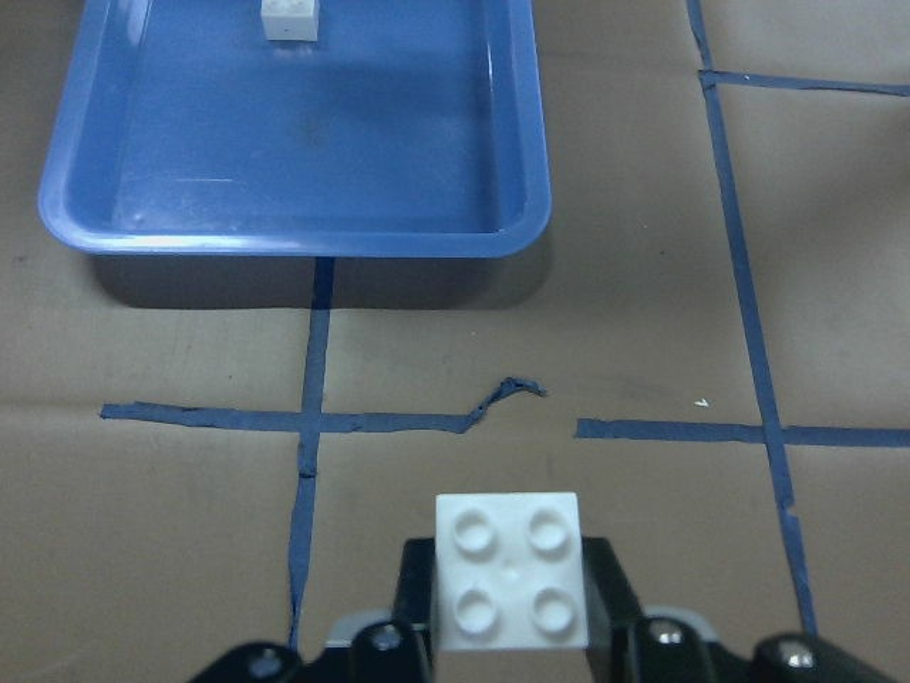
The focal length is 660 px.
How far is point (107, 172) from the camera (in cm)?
37.1
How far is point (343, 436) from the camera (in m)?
0.329
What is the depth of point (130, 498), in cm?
31.1
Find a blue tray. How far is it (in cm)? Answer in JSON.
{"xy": [384, 138], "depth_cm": 40.0}
